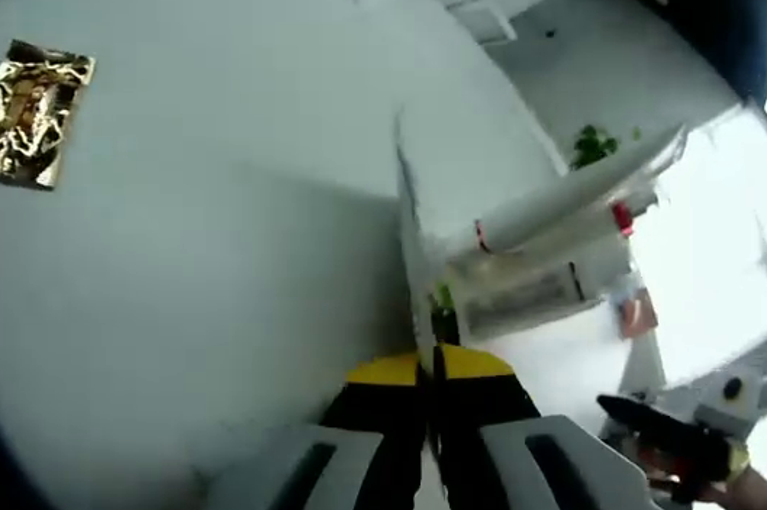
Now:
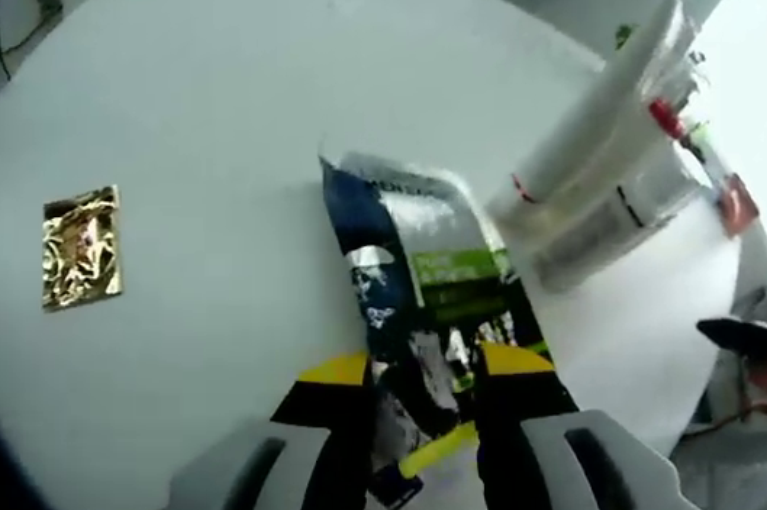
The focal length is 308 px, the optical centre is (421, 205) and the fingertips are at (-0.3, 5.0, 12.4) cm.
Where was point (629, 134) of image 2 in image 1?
[587, 222]
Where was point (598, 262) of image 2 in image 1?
[527, 322]
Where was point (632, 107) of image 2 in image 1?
[601, 202]
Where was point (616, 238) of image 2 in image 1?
[556, 304]
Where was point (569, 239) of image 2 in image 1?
[515, 293]
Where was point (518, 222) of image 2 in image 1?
[463, 266]
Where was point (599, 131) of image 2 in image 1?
[570, 211]
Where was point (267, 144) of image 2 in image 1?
[256, 109]
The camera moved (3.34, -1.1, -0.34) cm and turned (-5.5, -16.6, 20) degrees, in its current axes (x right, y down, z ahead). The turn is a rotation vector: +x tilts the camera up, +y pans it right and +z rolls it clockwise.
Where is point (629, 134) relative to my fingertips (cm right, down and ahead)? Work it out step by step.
Same point in image 1: (587, 222)
Lens distortion: too large to triangulate
Estimated depth ~ 15.5 cm
Right of the camera ~ 12.9 cm
Down from the camera ~ -4.4 cm
Offset = (right, down, depth) - fingertips = (12.9, -4.4, 15.5) - (-0.3, 5.0, 12.4) = (13.2, -9.4, 3.1) cm
Is that point where the fingertips would close? no
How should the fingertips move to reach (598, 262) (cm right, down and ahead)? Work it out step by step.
Same point in image 1: (527, 322)
Lens distortion: too large to triangulate
Estimated depth ~ 16.3 cm
Right of the camera ~ 10.8 cm
Down from the camera ~ 3.5 cm
Offset = (right, down, depth) - fingertips = (10.8, 3.5, 16.3) - (-0.3, 5.0, 12.4) = (11.1, -1.5, 3.9) cm
Is that point where the fingertips would close? no
